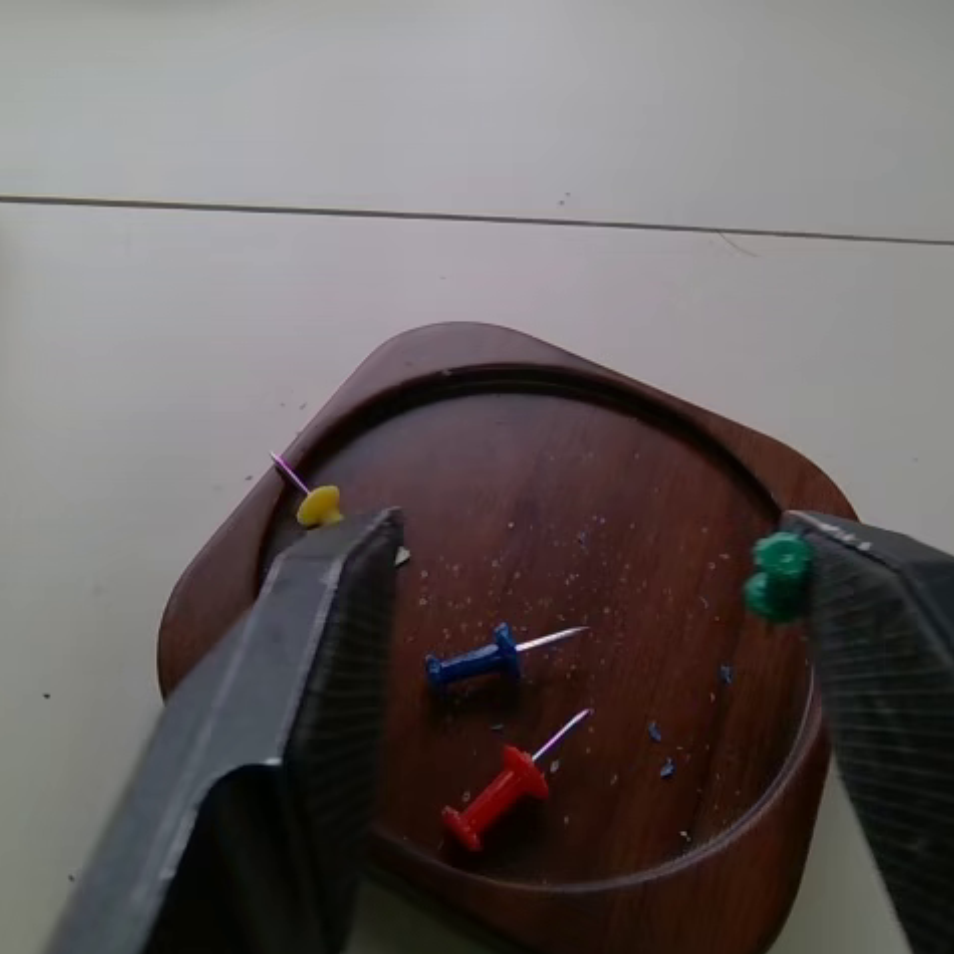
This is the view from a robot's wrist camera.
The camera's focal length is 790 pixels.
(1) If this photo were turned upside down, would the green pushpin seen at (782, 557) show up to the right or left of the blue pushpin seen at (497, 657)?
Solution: left
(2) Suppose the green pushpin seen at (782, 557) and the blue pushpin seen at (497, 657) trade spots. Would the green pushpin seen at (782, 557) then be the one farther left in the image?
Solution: yes
